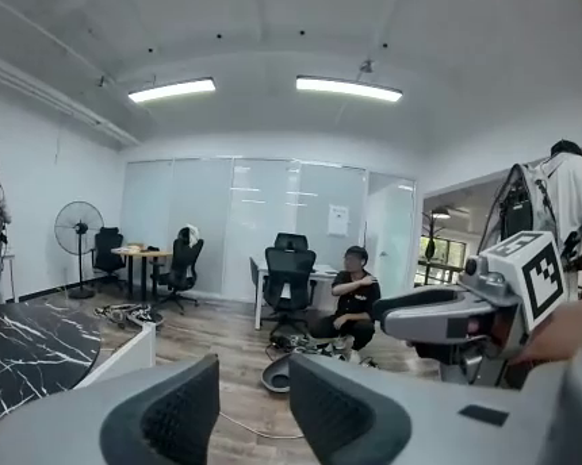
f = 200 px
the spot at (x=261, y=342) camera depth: 1.9 m
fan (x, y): (x=76, y=238)
